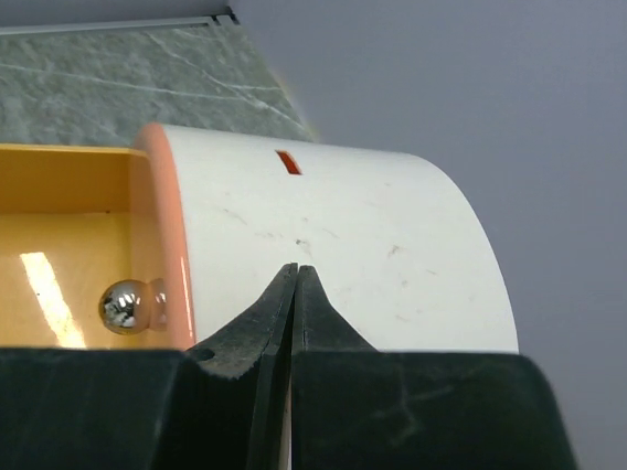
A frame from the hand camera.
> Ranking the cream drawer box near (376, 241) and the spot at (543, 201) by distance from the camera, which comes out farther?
the spot at (543, 201)
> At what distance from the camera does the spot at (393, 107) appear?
approximately 463 millimeters
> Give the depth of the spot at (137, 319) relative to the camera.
approximately 176 millimeters
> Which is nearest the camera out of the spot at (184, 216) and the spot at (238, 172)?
the spot at (184, 216)
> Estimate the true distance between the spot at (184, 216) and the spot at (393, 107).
approximately 355 millimeters
